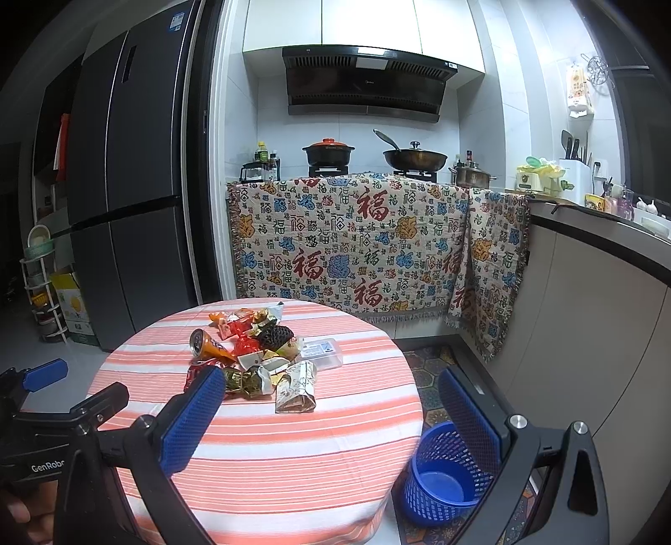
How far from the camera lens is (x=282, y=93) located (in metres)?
1.187

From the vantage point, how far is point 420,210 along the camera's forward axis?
0.918 metres

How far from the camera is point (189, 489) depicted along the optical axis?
21.4 centimetres

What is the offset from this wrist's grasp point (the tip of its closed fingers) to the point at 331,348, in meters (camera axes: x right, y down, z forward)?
(0.000, 0.070, 0.342)

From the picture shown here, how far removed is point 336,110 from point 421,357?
4.740 feet

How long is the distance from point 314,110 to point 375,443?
1.578 meters

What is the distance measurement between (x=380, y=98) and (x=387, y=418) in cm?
148.6

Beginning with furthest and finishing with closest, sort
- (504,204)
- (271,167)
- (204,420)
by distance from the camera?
(271,167), (504,204), (204,420)

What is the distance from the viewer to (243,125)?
39.34 inches

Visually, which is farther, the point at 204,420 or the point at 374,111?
the point at 374,111

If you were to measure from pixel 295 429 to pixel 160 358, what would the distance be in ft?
1.133

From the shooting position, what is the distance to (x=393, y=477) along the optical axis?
10.04 inches

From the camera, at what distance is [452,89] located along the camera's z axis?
116.5 centimetres

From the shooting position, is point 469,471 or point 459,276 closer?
point 469,471

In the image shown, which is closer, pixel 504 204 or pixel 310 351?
pixel 310 351

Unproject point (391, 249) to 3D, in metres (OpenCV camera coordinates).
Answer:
(0.231, -0.163, 0.978)

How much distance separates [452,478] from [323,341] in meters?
0.581

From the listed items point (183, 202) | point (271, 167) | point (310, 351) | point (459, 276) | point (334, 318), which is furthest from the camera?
point (271, 167)

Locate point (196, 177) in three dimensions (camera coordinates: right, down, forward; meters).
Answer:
(-0.492, -0.418, 0.789)

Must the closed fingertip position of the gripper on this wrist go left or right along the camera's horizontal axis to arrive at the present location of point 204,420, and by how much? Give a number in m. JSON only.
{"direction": "left", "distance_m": 0.052}

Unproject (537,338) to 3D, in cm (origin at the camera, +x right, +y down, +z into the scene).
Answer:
(66.1, 15.2, 62.7)

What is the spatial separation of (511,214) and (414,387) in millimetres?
690

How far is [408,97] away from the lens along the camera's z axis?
1.100 metres

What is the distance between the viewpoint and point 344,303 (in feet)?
3.500

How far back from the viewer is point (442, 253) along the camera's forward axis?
994mm

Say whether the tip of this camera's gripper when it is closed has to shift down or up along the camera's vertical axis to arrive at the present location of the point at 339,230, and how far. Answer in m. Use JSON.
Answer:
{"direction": "up", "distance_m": 0.262}

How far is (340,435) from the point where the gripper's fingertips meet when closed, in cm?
25.6
